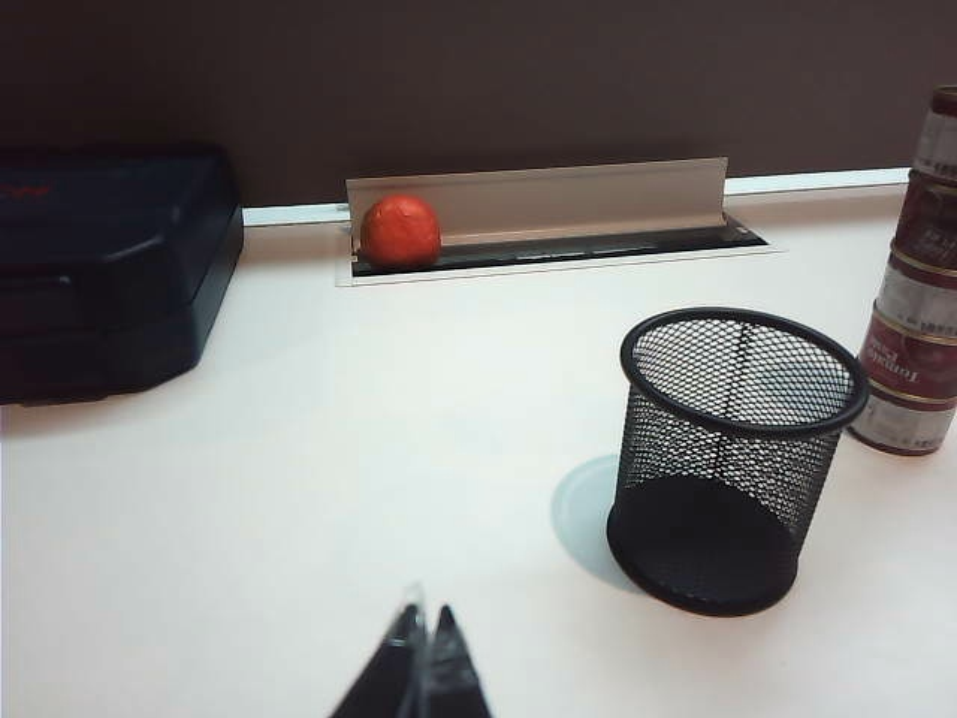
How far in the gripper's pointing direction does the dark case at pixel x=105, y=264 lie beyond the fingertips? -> Around 29.3 centimeters
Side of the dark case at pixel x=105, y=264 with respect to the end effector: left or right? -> Left
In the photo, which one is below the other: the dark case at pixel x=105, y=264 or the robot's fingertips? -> The robot's fingertips
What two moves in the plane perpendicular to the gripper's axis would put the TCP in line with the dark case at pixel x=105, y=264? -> 20.9 centimeters left, then 5.8 centimeters down
